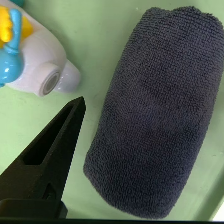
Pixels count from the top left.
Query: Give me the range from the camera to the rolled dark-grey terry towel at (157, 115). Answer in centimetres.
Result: 10.4
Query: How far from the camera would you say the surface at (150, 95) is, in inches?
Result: 4.0
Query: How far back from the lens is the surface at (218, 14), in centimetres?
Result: 12.5
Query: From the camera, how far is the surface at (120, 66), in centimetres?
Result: 11.8
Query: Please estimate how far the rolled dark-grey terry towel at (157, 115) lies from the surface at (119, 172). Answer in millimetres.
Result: 39
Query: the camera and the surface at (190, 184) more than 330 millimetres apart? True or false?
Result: false
